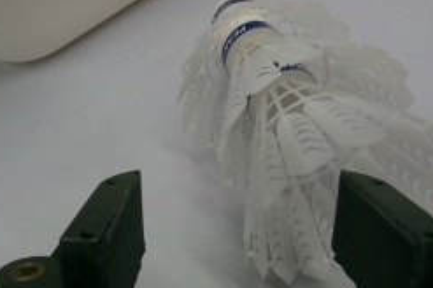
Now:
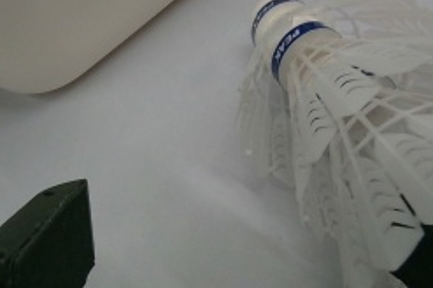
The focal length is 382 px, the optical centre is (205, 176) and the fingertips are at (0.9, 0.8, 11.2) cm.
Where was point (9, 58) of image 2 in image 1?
out of view
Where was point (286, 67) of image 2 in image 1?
[233, 58]
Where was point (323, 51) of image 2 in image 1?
[258, 46]
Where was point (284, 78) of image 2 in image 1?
[230, 67]
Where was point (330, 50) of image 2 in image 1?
[263, 44]
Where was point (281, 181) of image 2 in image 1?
[216, 154]
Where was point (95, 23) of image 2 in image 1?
[74, 4]
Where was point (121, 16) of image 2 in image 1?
[99, 0]
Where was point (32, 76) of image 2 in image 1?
[12, 45]
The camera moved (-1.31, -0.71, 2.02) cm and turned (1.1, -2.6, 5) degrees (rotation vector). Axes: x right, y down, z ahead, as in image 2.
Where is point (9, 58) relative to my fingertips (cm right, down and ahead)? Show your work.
Match in image 1: out of view, so can't triangulate
Estimated depth ≈ 15.7 cm
Right of the camera = (x − centre x) × depth ÷ focal length = (9 − 205) × 15.7 ÷ 382 = -8.1 cm
Down from the camera = (y − centre y) × depth ÷ focal length = (58 − 176) × 15.7 ÷ 382 = -4.8 cm
Offset = (right, down, depth) − fingertips = (-8.1, -4.8, 15.7) − (0.9, 0.8, 11.2) = (-9.0, -5.6, 4.5) cm
Would the fingertips close on that exact spot? no
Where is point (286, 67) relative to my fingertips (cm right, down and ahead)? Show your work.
Match in image 1: (233, 58)
Lens distortion: small
Without the rotation = (233, 58) rotated by (-1.1, 2.6, -5) degrees = (240, 63)
Disparity in x = 240 − 286 = -46 px
Pixels from centre = 240 − 205 = 35 px
Depth = (focal length × move right − pixels from centre × move ahead) ÷ disparity = (382 × (-1.31) − 35 × 2.02) ÷ (-46) = (-500.42 − 70.7) ÷ (-46) = -571.12 ÷ (-46) = 12.4 cm
Right of the camera = (x − centre x) × depth ÷ focal length = (286 − 205) × 12.4 ÷ 382 = 2.6 cm
Down from the camera = (y − centre y) × depth ÷ focal length = (67 − 176) × 12.4 ÷ 382 = -3.5 cm
Offset = (right, down, depth) − fingertips = (2.6, -3.5, 12.4) − (0.9, 0.8, 11.2) = (1.7, -4.3, 1.2) cm
Would the fingertips close on that exact spot? no
